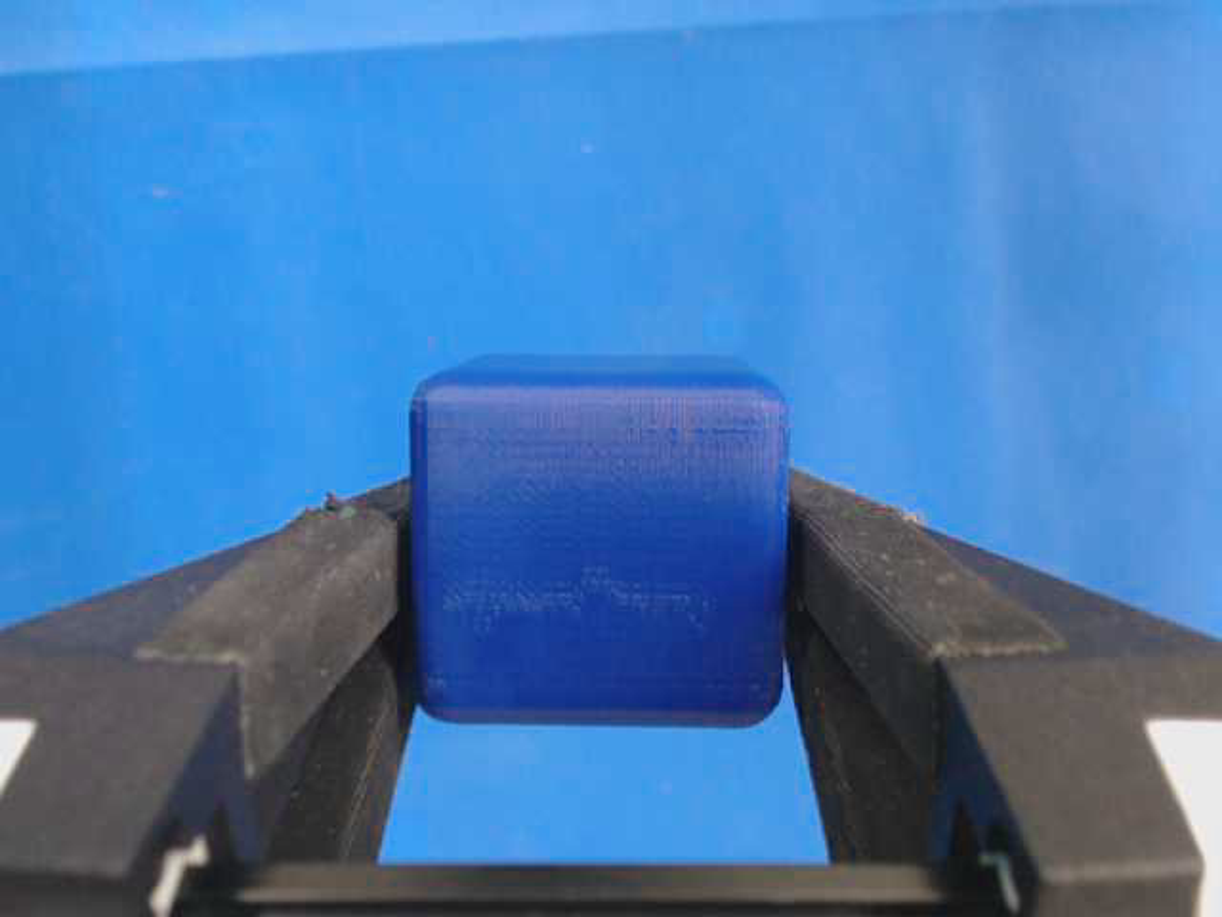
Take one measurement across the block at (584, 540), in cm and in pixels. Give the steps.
Real size ~ 4.1 cm
Endpoints: (412, 539), (786, 543)
Size in the image = sqrt((786 - 412)**2 + (543 - 539)**2) = 374 px
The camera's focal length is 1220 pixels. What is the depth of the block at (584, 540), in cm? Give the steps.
Distance from the camera = focal length * real size / size in the image = 1220 * 4.1 / 374 = 13.4 cm
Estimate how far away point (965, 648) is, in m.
0.095
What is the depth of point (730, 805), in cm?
39.3
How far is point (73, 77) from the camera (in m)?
0.375
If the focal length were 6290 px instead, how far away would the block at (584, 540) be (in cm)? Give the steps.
Distance from the camera = focal length * real size / size in the image = 6290 * 4.1 / 374 = 69.0 cm
